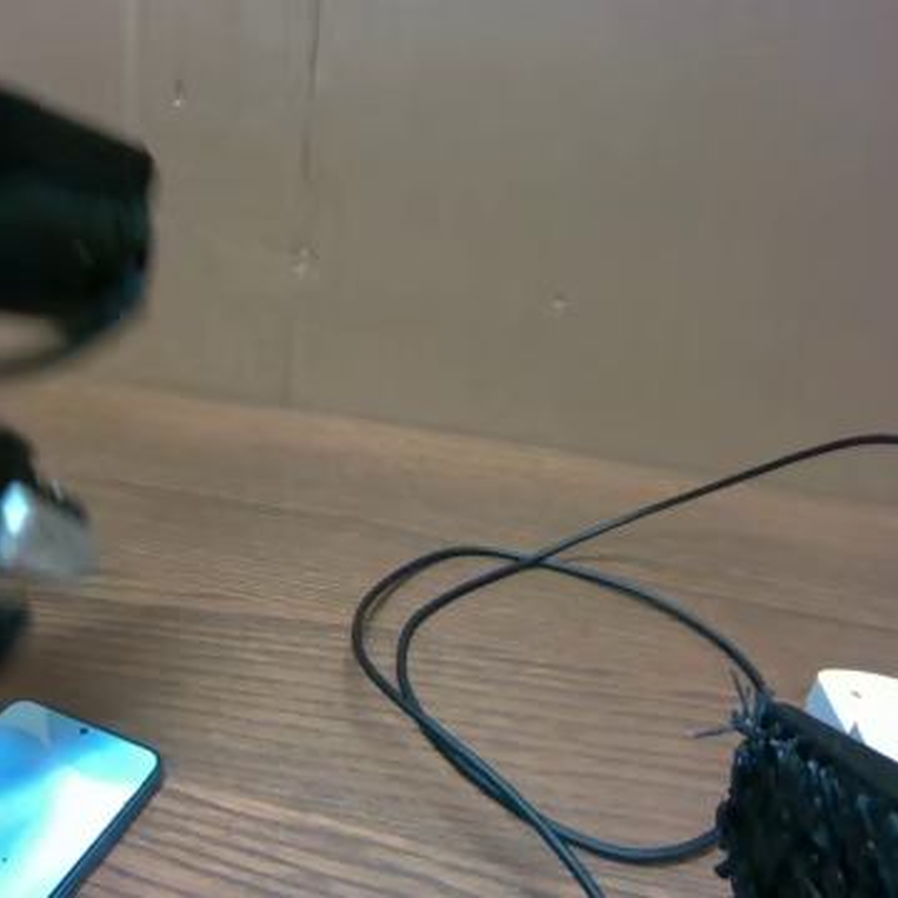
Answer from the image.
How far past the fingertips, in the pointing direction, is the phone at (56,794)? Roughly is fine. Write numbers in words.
fourteen centimetres

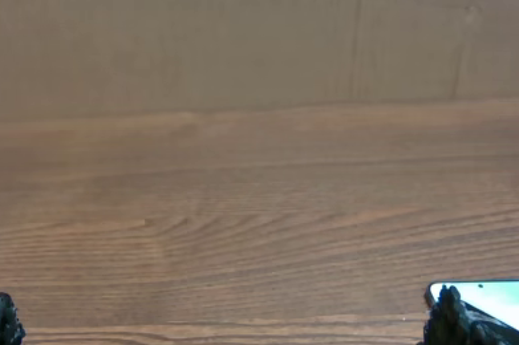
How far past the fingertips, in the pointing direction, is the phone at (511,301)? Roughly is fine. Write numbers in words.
fifteen centimetres

